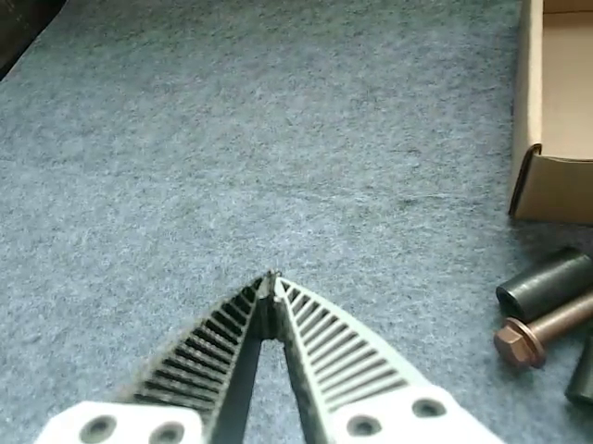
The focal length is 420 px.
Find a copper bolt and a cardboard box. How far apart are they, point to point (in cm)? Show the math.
Copper bolt: at (520, 342), depth ≈ 15.6 cm
Cardboard box: at (552, 134), depth ≈ 21.2 cm
Gap across the image ≈ 10.1 cm
Depth gap = 21.2 - 15.6 = 5.6 cm
Distance = √(gap across the image² + depth gap²) = √(10.1² + 5.6²) = 11.5 cm
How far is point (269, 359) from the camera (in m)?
0.194
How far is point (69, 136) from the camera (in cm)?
33.7
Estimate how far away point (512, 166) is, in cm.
20.0
